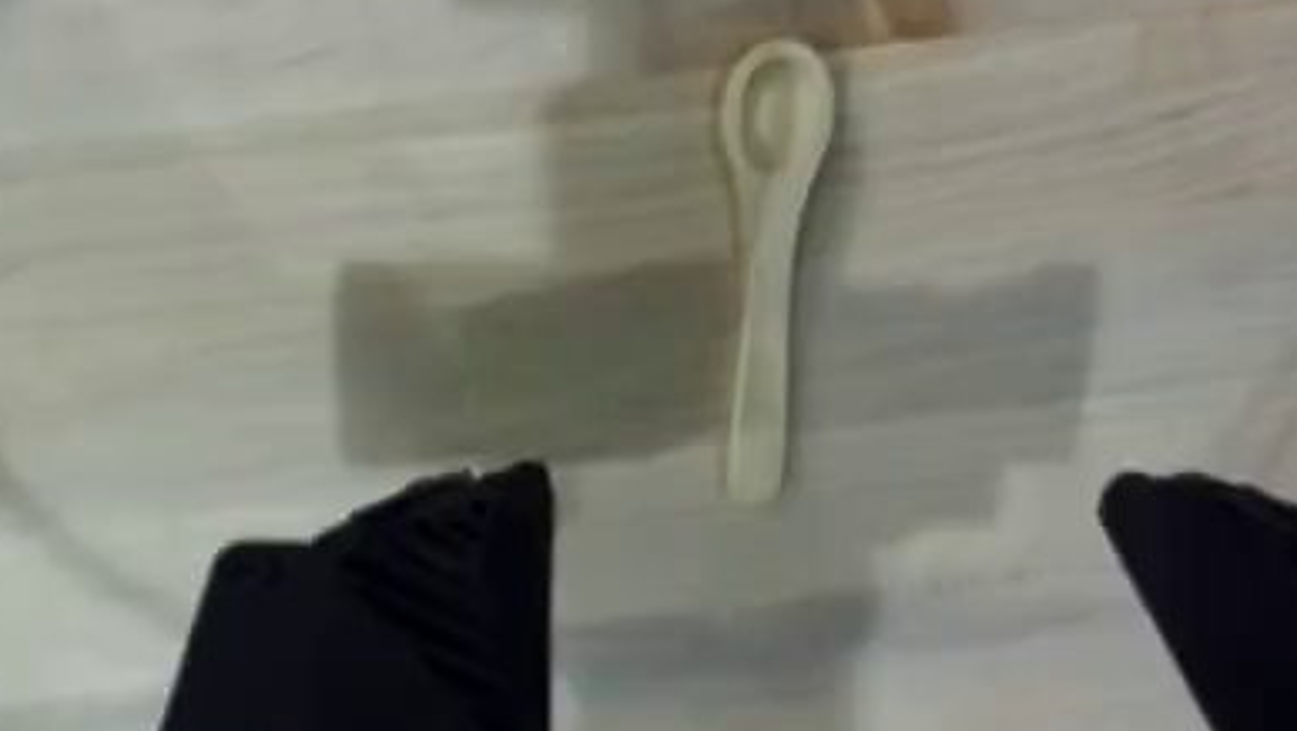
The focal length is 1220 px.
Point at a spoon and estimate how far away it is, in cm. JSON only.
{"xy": [769, 256], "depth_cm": 29.4}
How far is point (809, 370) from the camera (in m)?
0.304
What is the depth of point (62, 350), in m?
0.294
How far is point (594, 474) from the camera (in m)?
0.310
